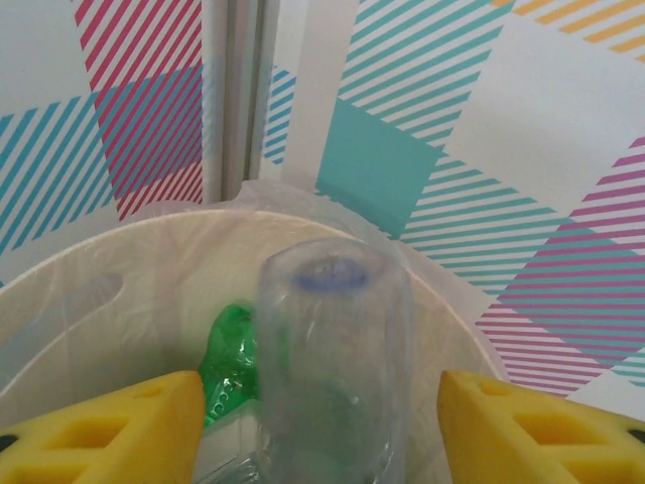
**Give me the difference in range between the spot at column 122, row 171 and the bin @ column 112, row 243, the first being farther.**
7 cm

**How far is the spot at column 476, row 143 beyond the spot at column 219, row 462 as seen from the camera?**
4 cm

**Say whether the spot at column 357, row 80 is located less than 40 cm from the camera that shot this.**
yes

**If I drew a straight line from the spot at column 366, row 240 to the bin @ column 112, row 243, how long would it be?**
15 cm

